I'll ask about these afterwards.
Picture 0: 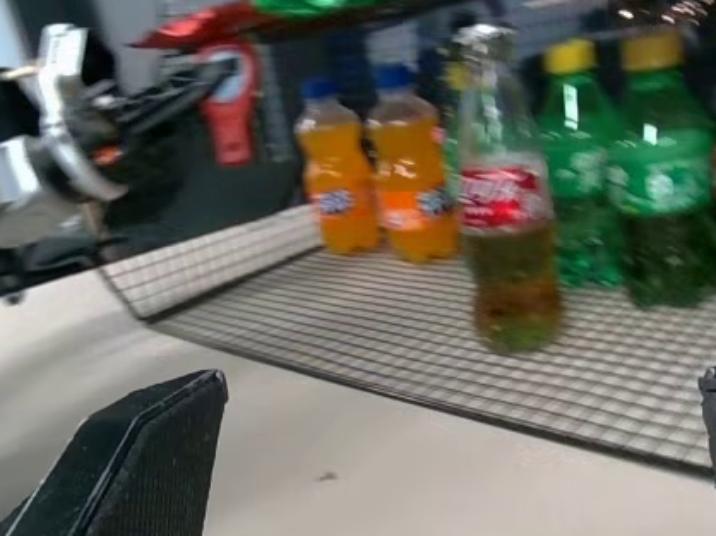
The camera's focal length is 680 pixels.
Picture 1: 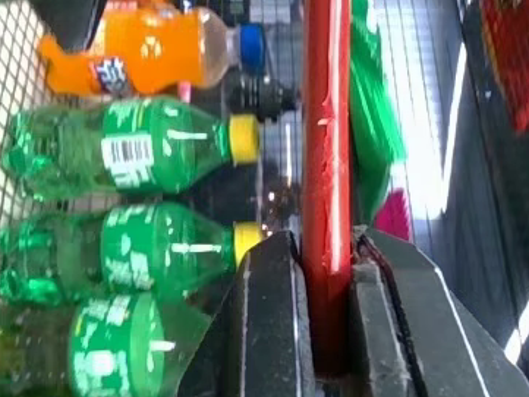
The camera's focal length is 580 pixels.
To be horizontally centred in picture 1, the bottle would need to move right.
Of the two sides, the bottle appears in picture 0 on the right.
